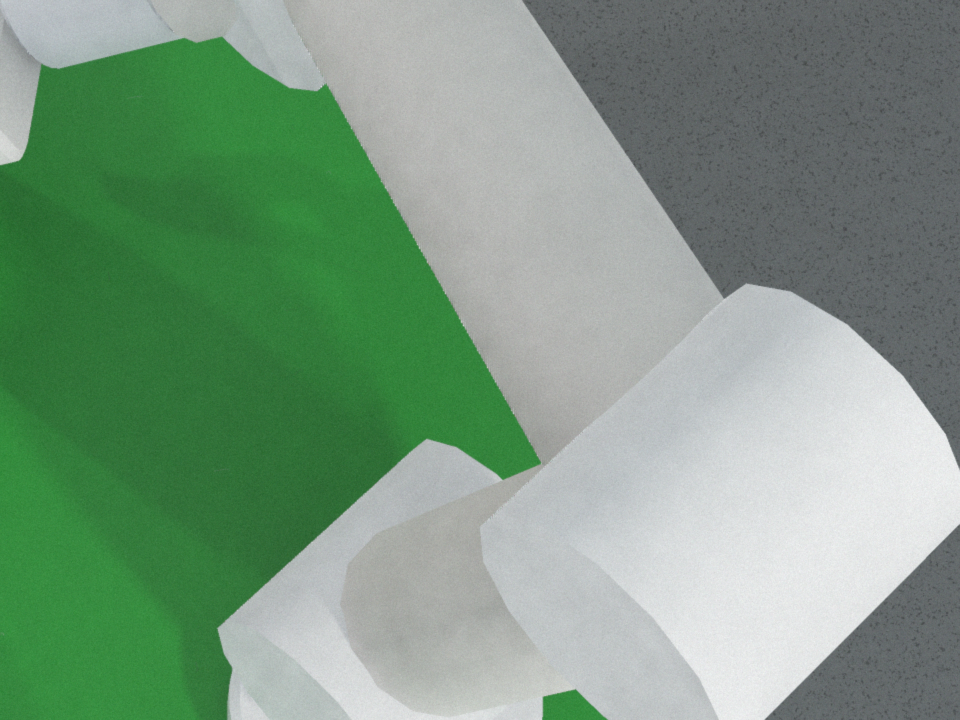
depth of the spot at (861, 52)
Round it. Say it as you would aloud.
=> two hundred forty-six centimetres
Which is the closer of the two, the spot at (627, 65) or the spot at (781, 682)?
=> the spot at (781, 682)
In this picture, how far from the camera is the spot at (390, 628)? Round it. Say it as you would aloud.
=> one hundred eighteen centimetres
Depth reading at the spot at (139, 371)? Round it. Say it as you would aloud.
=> one hundred forty-five centimetres
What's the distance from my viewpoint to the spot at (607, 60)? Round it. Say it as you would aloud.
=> two hundred forty-three centimetres
